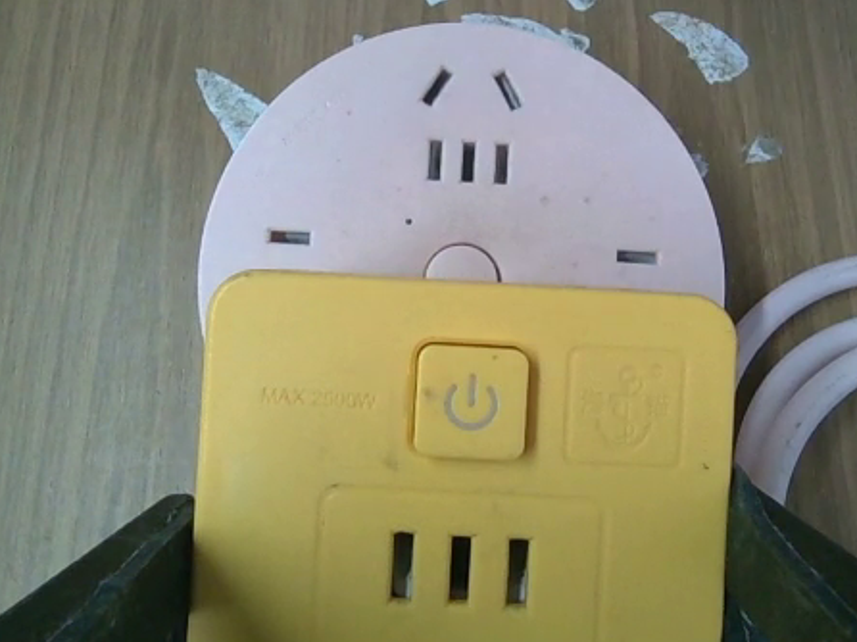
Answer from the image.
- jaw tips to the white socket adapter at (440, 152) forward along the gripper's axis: 6.7 centimeters
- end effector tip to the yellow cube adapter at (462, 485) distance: 1.7 centimeters
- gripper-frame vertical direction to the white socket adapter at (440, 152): up
